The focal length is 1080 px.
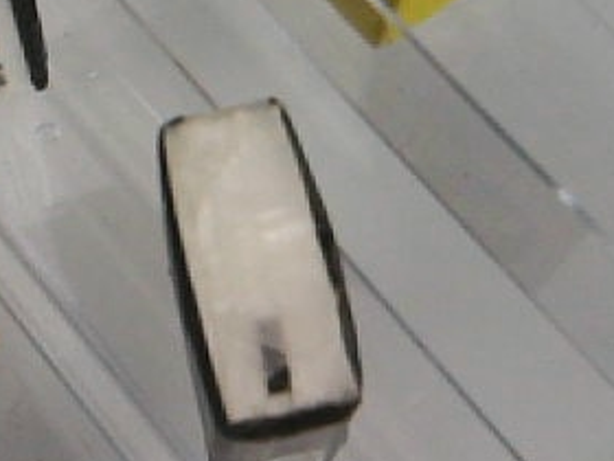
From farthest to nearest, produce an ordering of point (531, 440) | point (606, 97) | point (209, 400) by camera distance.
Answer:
point (606, 97)
point (531, 440)
point (209, 400)

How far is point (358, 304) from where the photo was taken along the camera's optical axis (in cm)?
34.0

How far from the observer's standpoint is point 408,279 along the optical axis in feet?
1.134

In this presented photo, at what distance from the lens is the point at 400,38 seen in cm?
19.6

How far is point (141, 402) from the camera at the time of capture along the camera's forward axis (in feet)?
1.031

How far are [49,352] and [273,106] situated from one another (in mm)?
157

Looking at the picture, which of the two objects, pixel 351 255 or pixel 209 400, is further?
pixel 351 255

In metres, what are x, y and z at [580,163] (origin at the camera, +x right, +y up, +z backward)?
(0.090, 0.022, -0.372)

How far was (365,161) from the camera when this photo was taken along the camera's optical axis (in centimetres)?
36.1

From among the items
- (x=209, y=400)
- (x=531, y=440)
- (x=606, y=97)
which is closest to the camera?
(x=209, y=400)

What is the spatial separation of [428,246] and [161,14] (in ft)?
0.395

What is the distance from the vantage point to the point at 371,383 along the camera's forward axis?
329 millimetres

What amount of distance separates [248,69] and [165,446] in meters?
0.132

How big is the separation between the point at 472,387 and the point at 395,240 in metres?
0.053

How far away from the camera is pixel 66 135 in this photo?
0.346 metres

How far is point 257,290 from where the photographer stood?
17.3 cm

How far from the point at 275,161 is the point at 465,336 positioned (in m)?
0.173

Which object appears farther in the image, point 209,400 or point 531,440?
point 531,440

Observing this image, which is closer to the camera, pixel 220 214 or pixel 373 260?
pixel 220 214

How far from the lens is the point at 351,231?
350 mm

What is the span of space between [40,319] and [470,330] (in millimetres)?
133

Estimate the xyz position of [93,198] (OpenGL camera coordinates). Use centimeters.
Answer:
(-6.7, 1.0, -33.8)

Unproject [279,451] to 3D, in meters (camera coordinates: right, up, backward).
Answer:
(-0.004, -0.037, -0.177)
